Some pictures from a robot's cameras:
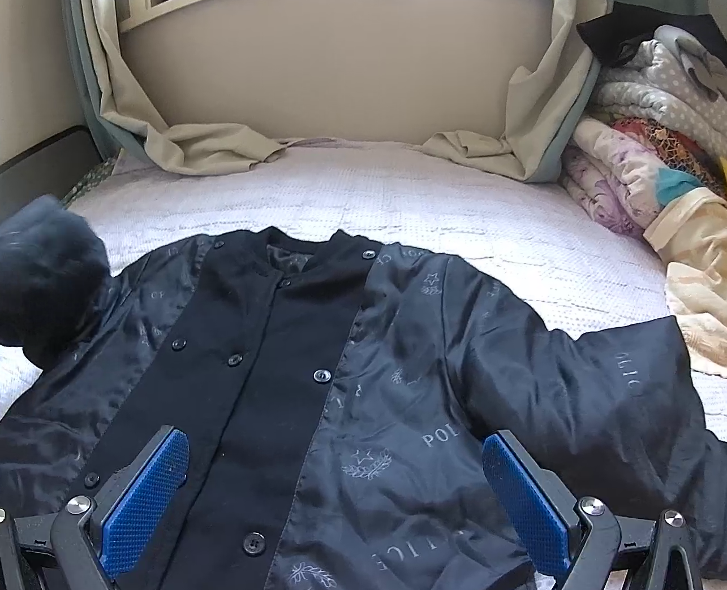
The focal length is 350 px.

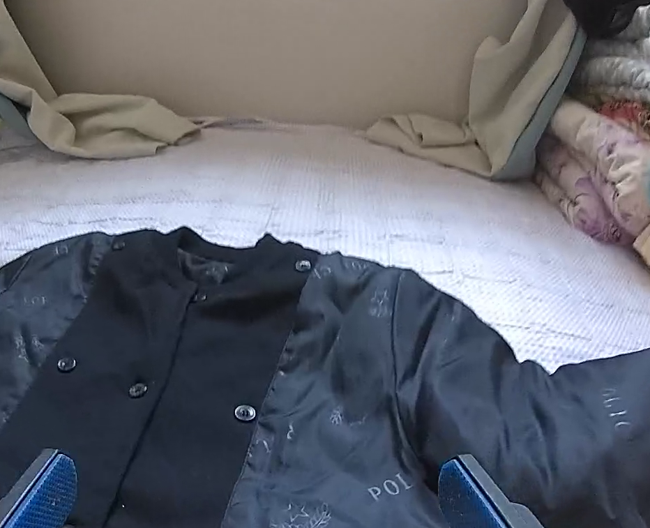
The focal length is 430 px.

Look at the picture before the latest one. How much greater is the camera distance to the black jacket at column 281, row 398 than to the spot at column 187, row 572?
That's about 12.7 cm.

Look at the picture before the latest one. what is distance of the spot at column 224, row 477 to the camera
The depth is 20.3 cm.

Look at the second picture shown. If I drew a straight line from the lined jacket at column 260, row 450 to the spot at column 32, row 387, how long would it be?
It's about 18.3 cm.

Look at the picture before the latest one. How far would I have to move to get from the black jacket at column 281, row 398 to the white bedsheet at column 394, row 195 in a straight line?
Best guess: 44.3 cm.

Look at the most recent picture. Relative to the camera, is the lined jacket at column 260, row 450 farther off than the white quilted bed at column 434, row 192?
nope

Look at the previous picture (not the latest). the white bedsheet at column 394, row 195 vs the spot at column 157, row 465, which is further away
My answer is the white bedsheet at column 394, row 195.

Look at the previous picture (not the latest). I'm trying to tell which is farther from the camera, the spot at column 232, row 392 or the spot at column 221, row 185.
That's the spot at column 221, row 185.

